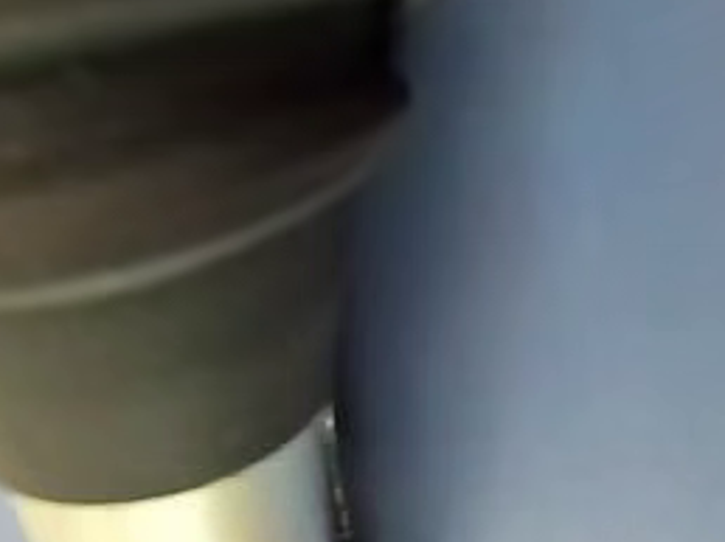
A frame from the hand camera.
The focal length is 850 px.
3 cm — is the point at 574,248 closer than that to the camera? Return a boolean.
False
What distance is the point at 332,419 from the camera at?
9.9 cm
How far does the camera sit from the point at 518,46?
8.1 cm
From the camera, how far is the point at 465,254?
8.8 cm
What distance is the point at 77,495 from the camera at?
8.8 cm
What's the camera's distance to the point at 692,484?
8.0 cm
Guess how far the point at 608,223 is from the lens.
7.9 cm
